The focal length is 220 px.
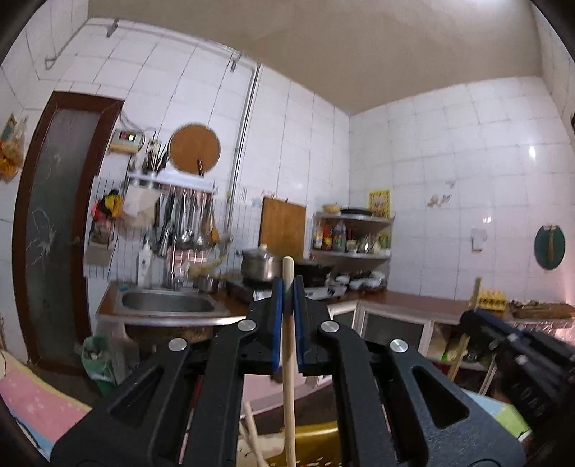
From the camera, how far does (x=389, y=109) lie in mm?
1996

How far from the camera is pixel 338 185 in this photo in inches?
88.50

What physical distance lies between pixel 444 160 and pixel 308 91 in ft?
4.981

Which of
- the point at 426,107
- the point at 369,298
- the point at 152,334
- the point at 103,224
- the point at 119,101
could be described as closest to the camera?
the point at 152,334

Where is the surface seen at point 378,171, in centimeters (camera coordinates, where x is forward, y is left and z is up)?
(209.2, -93.4, 59.1)

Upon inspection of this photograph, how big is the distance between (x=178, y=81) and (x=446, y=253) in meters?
2.457

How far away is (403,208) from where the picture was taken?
1.841 meters

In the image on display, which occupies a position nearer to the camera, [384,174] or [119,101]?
[119,101]

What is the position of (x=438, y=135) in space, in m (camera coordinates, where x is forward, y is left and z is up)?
(1.568, -1.394, 0.860)

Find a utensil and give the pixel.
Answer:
(288,366)

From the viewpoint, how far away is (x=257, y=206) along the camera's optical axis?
163.3cm

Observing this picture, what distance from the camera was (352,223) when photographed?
77.17 inches

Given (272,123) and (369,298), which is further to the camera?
(272,123)

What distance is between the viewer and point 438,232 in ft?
5.079

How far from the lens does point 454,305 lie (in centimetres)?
117.6

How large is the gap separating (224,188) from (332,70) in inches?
59.19

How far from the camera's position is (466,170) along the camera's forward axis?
136.0 centimetres

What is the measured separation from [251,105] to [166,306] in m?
1.541
